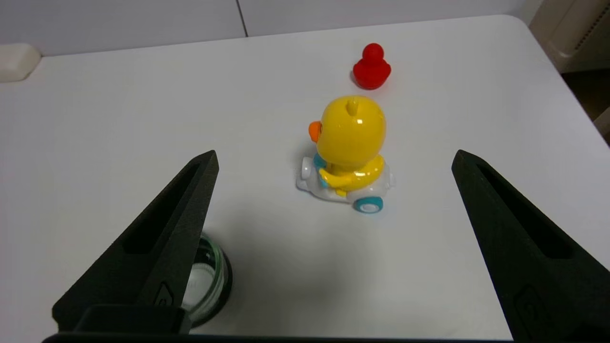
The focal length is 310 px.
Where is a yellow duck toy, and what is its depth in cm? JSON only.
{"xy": [348, 134], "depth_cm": 21.5}
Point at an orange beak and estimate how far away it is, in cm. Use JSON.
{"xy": [316, 125], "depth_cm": 24.6}
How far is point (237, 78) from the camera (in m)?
0.425
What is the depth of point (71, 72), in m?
0.462
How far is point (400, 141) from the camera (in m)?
0.346
